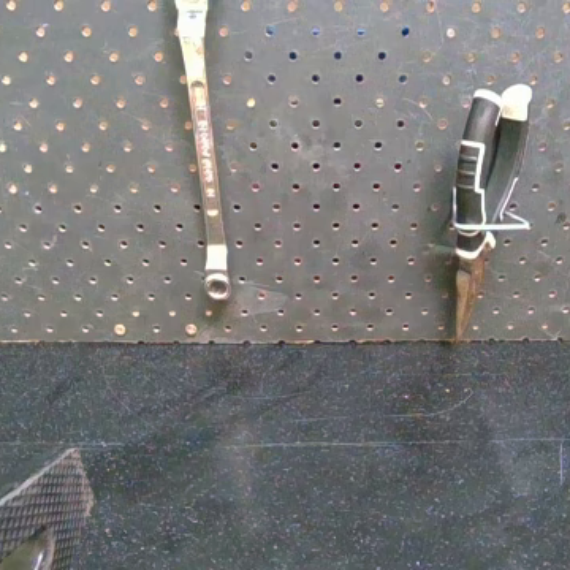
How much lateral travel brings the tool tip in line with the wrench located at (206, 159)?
Left by 8.6 cm
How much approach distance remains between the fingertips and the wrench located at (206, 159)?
23.9 cm
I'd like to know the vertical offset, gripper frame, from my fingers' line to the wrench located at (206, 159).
Up by 0.4 cm
